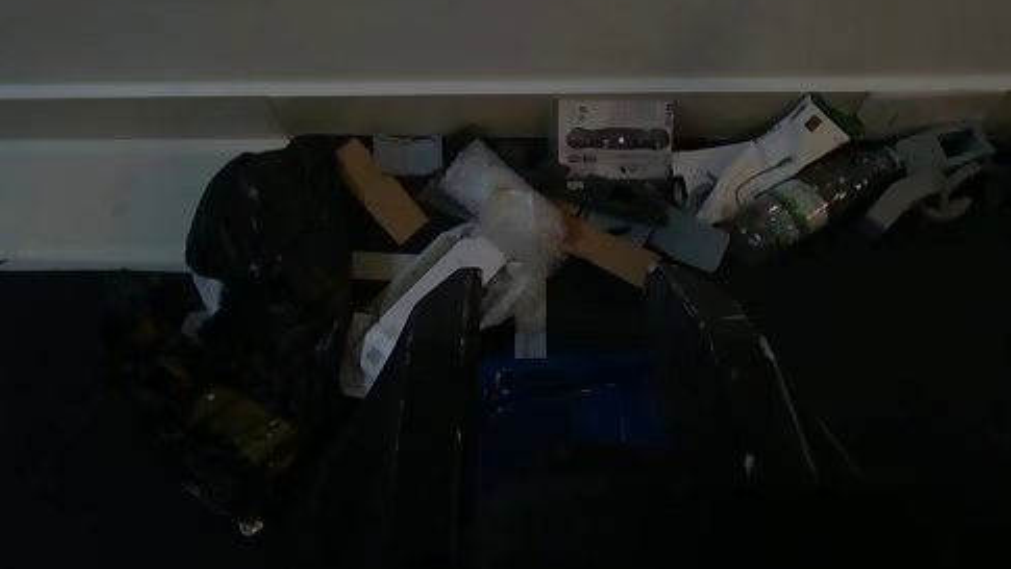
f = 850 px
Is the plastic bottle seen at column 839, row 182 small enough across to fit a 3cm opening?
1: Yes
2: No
2
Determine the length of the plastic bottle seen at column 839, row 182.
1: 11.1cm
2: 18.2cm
2
